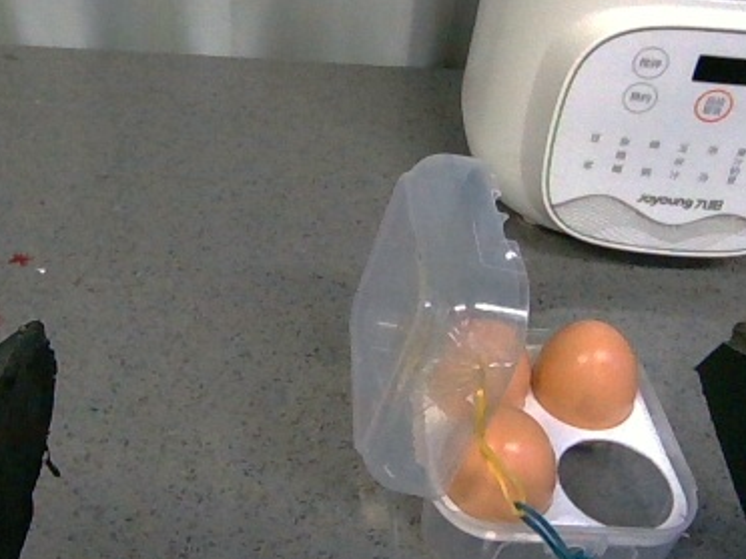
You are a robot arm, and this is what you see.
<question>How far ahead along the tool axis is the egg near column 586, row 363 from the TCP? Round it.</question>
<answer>Roughly 17 centimetres.</answer>
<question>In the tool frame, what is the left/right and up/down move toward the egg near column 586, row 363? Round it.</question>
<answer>Right by 10 centimetres, then down by 15 centimetres.</answer>
